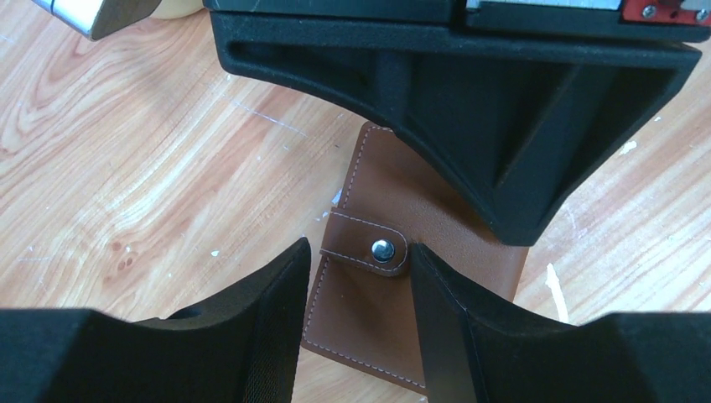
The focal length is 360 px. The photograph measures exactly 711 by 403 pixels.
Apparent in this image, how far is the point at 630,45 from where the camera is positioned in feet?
0.237

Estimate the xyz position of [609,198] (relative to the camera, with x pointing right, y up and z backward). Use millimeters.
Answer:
(104, 3, -150)

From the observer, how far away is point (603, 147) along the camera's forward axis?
3.78 inches

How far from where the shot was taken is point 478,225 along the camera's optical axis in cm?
14.9

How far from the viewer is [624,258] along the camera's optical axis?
0.488 feet

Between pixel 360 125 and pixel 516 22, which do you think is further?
pixel 360 125

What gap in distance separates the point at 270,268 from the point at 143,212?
4.58 inches

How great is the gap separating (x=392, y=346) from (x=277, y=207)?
8.3cm

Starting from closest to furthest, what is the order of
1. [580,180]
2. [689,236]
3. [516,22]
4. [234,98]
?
[516,22] → [580,180] → [689,236] → [234,98]

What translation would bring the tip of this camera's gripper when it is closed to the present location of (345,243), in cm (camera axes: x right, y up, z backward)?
(-0.6, 0.2, -0.5)

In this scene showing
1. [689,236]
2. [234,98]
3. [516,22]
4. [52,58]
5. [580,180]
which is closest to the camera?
[516,22]

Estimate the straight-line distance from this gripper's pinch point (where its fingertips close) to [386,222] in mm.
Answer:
17

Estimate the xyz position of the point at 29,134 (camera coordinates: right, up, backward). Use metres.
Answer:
(-0.190, 0.040, -0.204)

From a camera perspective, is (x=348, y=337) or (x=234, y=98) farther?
(x=234, y=98)

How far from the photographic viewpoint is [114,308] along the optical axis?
0.631 feet

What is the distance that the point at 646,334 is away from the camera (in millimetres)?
33

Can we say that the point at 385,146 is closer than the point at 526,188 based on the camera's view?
No

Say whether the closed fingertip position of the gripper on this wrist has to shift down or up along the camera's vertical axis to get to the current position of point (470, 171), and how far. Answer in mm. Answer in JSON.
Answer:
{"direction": "up", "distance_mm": 29}

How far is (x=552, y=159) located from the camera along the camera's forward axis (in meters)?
0.105

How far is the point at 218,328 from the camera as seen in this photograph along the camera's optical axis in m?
0.062

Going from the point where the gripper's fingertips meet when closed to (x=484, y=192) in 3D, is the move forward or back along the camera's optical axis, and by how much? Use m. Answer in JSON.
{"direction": "back", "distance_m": 0.033}

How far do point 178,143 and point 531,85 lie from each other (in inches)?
6.64

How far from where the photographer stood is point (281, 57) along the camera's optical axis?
0.264ft

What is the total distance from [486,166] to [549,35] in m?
0.043

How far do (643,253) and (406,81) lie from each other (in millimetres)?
132

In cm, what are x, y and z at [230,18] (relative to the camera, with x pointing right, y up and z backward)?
(-2.6, 3.6, -7.0)

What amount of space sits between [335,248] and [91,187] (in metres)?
0.146
